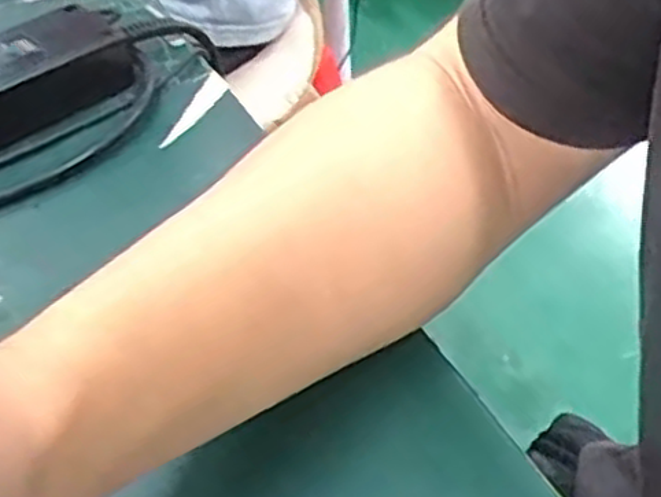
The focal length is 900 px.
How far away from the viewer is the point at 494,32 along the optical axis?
1.056 feet

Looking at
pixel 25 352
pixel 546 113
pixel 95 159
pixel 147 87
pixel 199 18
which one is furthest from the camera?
pixel 199 18

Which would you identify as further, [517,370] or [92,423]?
[517,370]

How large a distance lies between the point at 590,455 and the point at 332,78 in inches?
24.55

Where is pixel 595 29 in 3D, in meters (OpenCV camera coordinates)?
(0.085, -0.070, 0.292)

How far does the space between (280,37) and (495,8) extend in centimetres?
65.1

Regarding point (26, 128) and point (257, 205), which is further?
point (26, 128)

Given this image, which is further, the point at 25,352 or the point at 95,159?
the point at 95,159

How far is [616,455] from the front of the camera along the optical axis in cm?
48.5

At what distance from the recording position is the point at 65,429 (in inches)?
7.69

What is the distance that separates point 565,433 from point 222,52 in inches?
20.48

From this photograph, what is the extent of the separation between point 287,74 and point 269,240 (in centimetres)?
69.3

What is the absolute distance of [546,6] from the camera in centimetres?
30.2

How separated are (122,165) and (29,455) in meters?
0.253

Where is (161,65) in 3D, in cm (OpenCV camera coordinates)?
(-9.0, -9.7, 47.4)

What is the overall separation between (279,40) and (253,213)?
69.9 centimetres

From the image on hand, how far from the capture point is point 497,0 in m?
0.319

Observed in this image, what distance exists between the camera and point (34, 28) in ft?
1.461

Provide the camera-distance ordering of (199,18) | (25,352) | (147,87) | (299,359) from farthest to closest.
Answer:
(199,18) → (147,87) → (299,359) → (25,352)

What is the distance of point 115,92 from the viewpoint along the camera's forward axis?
0.451 m

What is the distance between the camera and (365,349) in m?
0.300

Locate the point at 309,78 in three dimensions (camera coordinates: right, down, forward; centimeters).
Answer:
(-2.3, -18.1, 96.2)

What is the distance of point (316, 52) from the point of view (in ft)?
3.207
